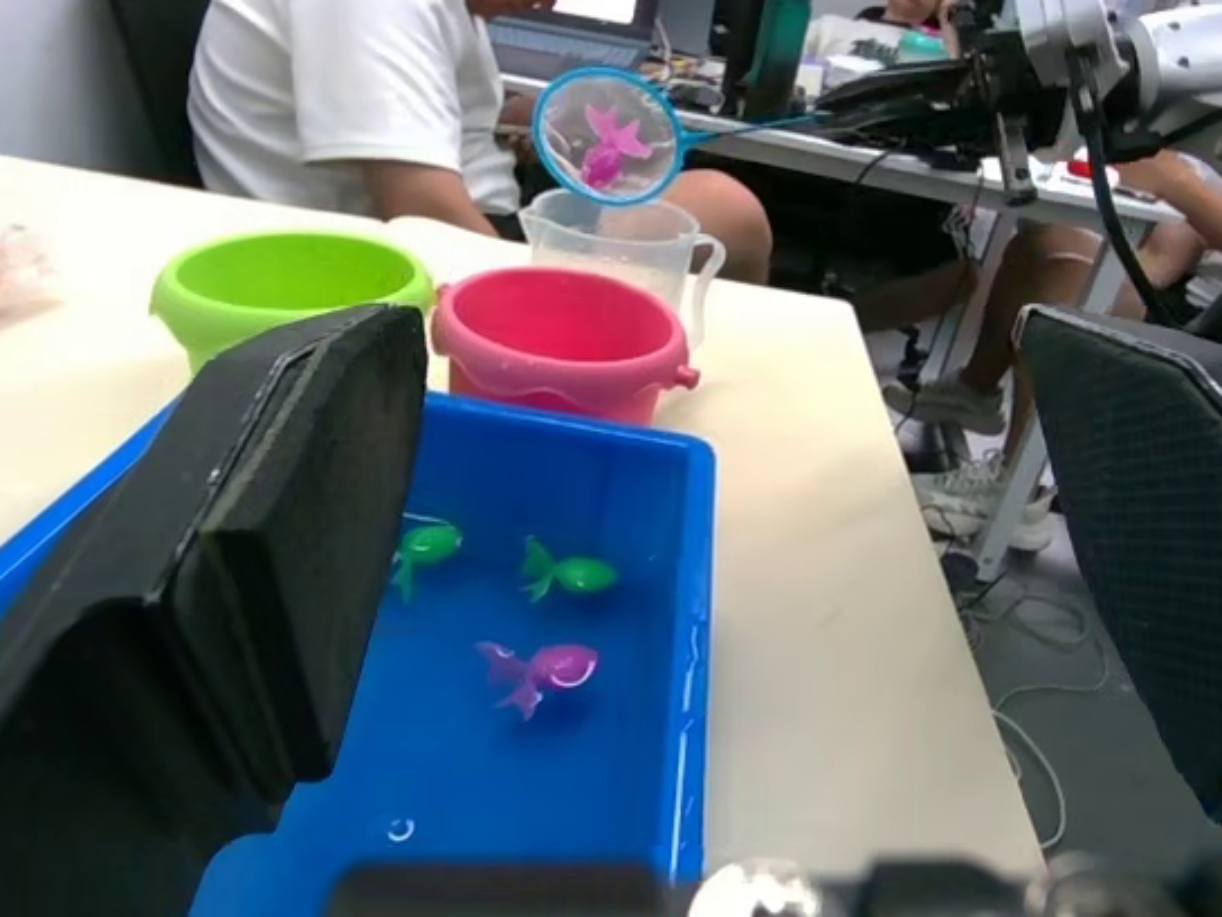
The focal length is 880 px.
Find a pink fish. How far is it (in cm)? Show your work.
Position in the image: (560, 668)
Edges: (534, 714), (536, 653)
Span in the image = sqrt((536 - 534)^2 + (714 - 653)^2) = 61 px
True span: about 2.1 cm
Depth = focal length * true span / span in the image = 880 * 2.1 / 61 = 30.3 cm
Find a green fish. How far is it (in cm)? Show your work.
Position in the image: (576, 574)
Edges: (522, 566), (599, 592)
Span in the image = sqrt((599 - 522)^2 + (592 - 566)^2) = 81 px
True span: about 3.4 cm
Depth = focal length * true span / span in the image = 880 * 3.4 / 81 = 36.9 cm
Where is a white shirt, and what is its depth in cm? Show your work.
Position in the image: (344, 50)
Edges: (195, 63), (480, 20)
Span in the image = sqrt((480 - 195)^2 + (63 - 20)^2) = 288 px
True span: about 31.2 cm
Depth = focal length * true span / span in the image = 880 * 31.2 / 288 = 95.3 cm
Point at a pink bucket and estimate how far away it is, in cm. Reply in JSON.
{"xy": [576, 342], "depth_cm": 48.3}
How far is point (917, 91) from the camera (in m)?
0.395
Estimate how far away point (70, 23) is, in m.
0.925
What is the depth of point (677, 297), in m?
0.541
